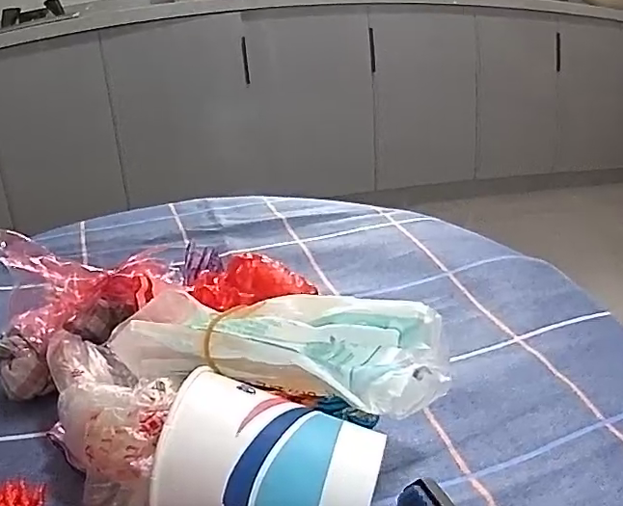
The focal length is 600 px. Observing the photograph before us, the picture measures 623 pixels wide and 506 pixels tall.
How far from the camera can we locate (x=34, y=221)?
174.0 centimetres

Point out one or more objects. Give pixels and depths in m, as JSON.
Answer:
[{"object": "blue plaid-clothed round table", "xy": [540, 365], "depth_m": 0.346}]

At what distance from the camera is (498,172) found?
224.5 centimetres

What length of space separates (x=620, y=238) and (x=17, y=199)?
6.889 feet

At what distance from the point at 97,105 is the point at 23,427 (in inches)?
61.01

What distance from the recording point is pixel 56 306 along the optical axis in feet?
1.000

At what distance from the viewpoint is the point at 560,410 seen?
1.012ft

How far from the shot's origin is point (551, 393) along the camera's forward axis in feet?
1.053

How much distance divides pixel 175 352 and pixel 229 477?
70mm

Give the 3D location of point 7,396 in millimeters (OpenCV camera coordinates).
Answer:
(-183, 87, 321)

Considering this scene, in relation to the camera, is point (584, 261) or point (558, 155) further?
point (558, 155)

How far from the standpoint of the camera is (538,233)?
2.000 m

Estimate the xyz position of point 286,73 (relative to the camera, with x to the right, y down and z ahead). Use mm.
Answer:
(-56, -562, 1826)

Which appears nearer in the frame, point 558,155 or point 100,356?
point 100,356

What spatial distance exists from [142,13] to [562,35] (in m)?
1.575

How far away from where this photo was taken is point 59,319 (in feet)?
0.998

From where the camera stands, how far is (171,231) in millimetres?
525

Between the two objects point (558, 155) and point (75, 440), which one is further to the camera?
point (558, 155)
